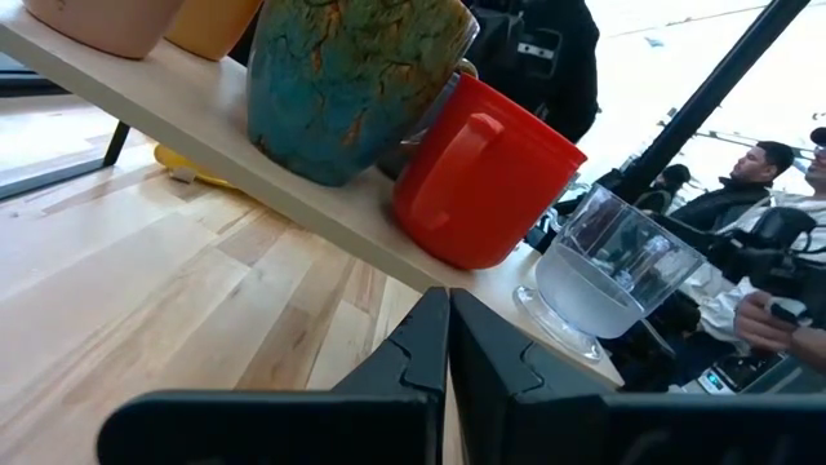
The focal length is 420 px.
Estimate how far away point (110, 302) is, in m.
0.27
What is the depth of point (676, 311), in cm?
82.5
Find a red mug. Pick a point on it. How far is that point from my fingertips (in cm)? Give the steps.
Where the fingertips would meet: pixel (455, 308), depth ~ 11.0 cm
Red mug: pixel (494, 163), depth ~ 21.0 cm
Forward = object depth - fingertip depth = 21.0 - 11.0 = 10.0 cm
Right of the fingertips ~ 2.9 cm
Down from the fingertips ~ -5.5 cm
Straight-line distance = sqrt(forward**2 + right**2 + down**2) = sqrt(10.0**2 + 2.9**2 + (-5.5)**2) = 11.8 cm
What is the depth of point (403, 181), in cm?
24.7
